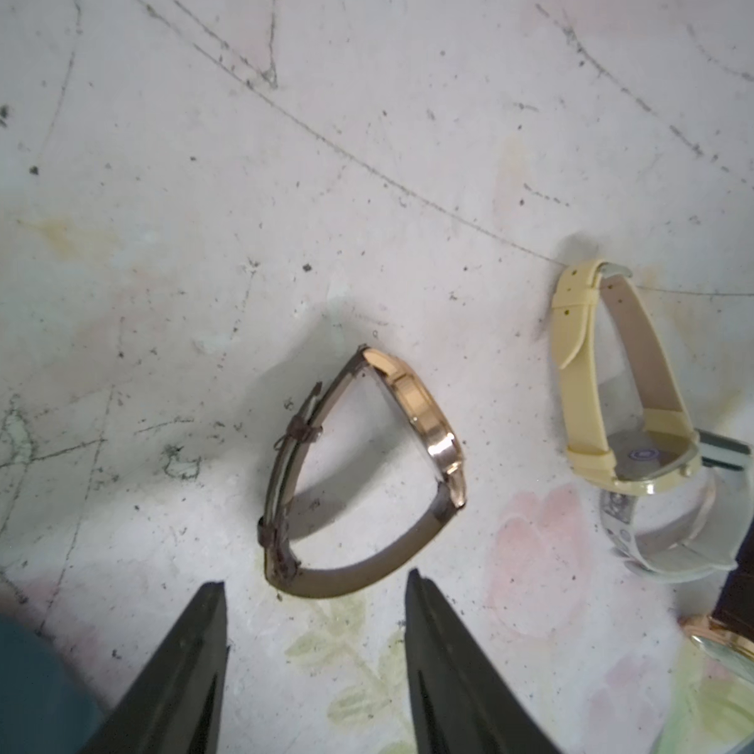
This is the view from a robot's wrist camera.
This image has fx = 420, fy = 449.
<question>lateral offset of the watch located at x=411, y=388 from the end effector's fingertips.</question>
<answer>Roughly 2.9 cm right.</answer>
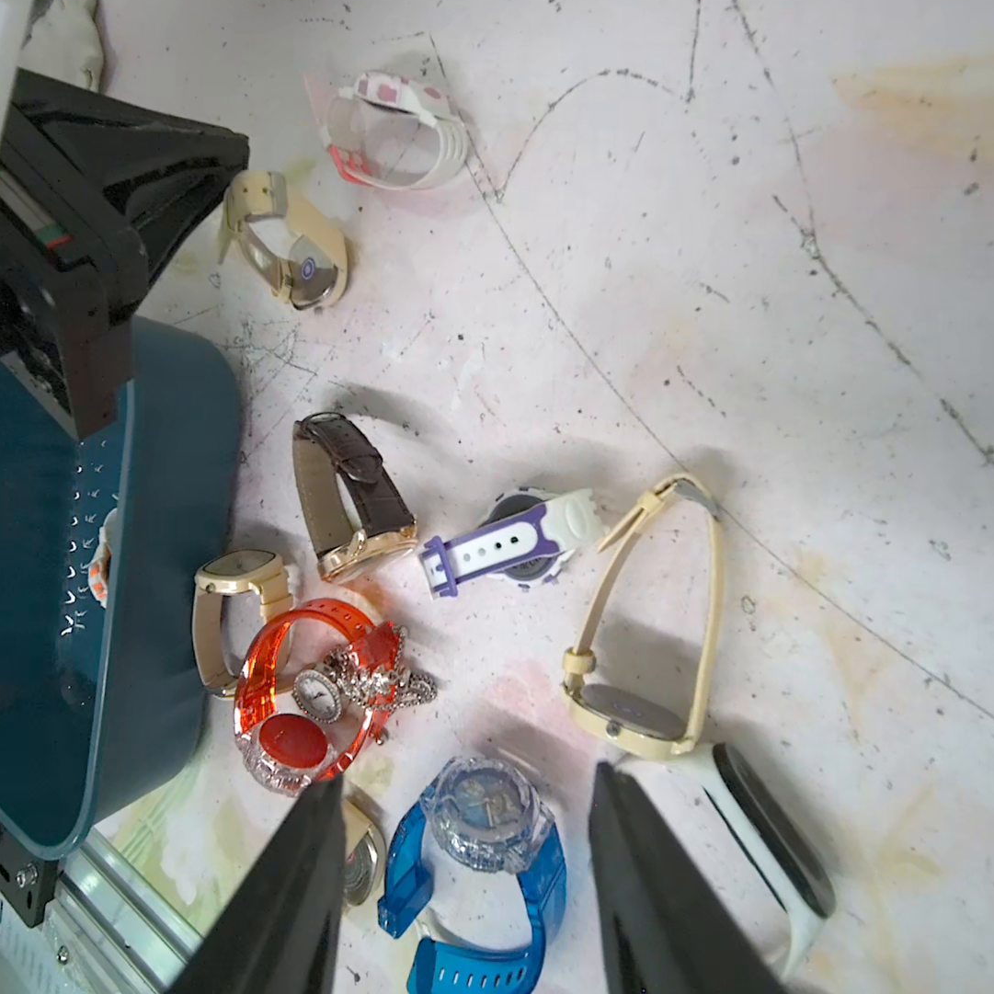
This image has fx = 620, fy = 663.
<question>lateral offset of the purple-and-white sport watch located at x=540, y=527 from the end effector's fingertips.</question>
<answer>Roughly 2.3 cm right.</answer>
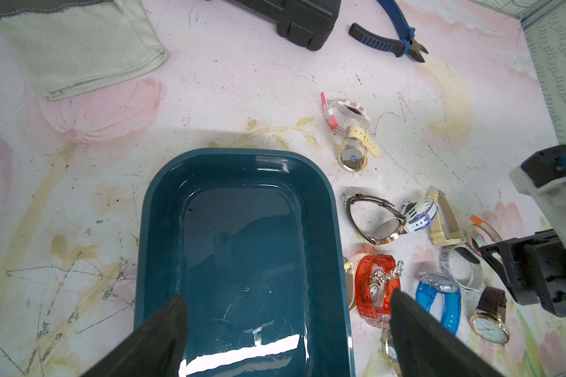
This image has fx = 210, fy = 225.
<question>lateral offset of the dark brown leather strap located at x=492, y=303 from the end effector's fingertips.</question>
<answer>Roughly 27.7 cm right.</answer>
